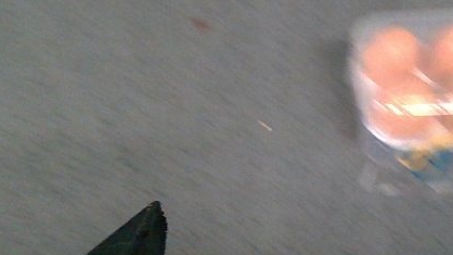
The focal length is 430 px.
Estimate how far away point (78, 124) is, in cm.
32.5
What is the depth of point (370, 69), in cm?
29.6
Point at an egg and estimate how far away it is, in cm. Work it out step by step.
Location: (391, 53)
Endpoints: (371, 41), (411, 71)
Size in pixels = sqrt((411 - 371)^2 + (71 - 41)^2) = 50 px
Real size ≈ 3.5 cm
Depth = focal length * real size / size in pixels = 430 * 3.5 / 50 = 30.1 cm
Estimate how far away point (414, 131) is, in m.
0.28
